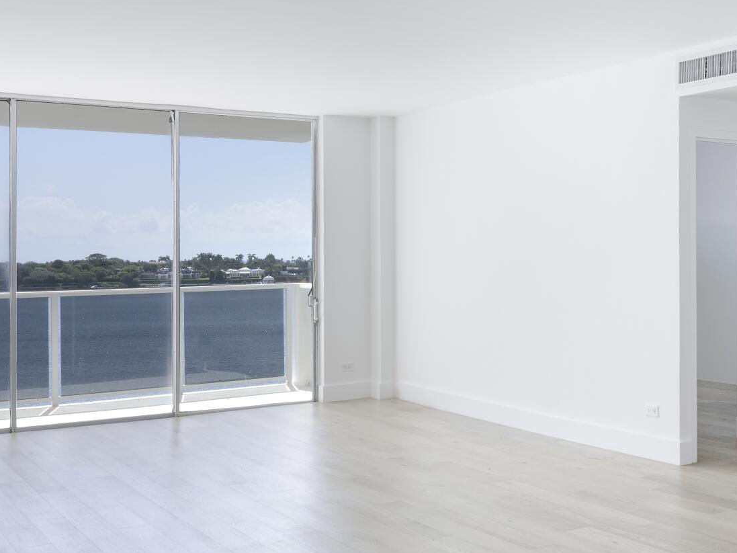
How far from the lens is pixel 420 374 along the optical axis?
9406mm

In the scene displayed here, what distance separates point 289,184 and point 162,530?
4.83 metres

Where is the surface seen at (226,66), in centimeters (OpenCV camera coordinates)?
(-92, -141, 712)

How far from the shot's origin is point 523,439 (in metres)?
7.41

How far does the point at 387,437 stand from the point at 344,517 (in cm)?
235

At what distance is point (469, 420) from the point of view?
8331 millimetres

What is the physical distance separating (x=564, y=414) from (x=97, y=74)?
13.3 ft

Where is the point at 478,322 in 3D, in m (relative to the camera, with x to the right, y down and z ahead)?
(0.94, 0.38, 8.48)

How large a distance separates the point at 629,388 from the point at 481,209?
2.27 m

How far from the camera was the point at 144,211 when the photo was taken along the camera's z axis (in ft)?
29.1

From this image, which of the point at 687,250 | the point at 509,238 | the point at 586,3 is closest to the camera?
the point at 586,3

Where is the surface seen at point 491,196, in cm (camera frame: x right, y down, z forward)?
(102, -64, 827)

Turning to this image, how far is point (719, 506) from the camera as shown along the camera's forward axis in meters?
5.21

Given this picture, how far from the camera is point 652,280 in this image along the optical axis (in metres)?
6.51

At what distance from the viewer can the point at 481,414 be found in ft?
27.6

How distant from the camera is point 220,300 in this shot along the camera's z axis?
9214 mm

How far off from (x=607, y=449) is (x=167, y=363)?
393cm

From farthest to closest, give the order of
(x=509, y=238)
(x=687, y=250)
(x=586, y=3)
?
(x=509, y=238) → (x=687, y=250) → (x=586, y=3)

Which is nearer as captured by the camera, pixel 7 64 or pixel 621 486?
pixel 621 486

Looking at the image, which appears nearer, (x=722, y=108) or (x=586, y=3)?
(x=586, y=3)

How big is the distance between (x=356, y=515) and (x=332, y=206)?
15.2 feet

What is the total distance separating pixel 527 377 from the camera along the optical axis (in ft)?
25.7

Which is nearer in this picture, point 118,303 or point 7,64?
point 7,64
